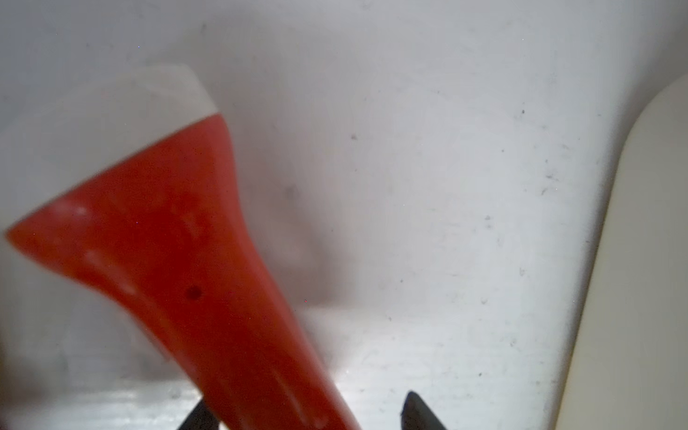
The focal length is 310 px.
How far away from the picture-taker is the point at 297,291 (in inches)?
4.42

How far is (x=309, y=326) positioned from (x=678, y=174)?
0.514ft

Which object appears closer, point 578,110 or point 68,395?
point 68,395

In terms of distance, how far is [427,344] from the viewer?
140mm

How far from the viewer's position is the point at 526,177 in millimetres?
149

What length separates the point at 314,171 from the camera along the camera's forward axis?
0.108 meters

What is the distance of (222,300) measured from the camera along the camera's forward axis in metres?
0.066

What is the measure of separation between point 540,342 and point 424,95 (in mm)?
132

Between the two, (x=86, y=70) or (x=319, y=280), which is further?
(x=319, y=280)

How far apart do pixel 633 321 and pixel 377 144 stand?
0.134m

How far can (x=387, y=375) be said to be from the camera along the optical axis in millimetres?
134

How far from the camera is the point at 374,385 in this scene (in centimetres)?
13.2

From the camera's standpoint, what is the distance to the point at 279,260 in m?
0.108

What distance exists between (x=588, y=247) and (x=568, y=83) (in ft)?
0.251

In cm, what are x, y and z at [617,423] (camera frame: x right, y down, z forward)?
(11.9, 8.6, 15.0)

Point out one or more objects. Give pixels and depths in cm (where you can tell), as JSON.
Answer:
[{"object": "tabletop", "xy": [444, 196], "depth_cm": 13.1}, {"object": "red flashlight", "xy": [173, 245]}]

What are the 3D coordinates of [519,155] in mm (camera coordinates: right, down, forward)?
(73, -23, 145)

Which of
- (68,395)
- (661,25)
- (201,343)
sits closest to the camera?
(201,343)
